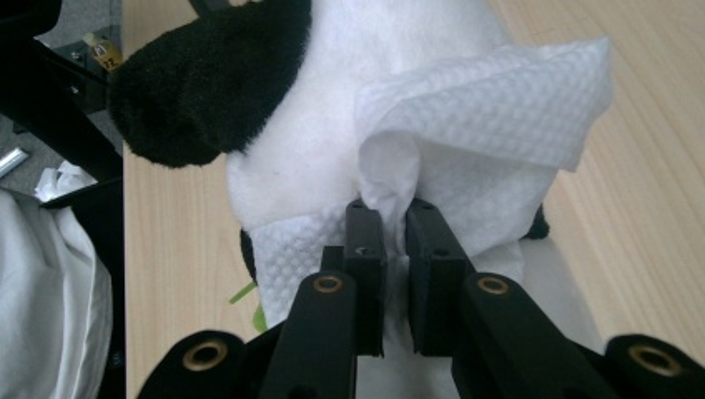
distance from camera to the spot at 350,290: 7 cm
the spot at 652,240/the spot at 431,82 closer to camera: the spot at 431,82
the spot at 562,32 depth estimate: 26 cm
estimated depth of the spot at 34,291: 28 cm
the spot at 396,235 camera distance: 10 cm
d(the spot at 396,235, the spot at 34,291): 32 cm
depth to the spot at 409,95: 10 cm
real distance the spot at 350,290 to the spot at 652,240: 22 cm
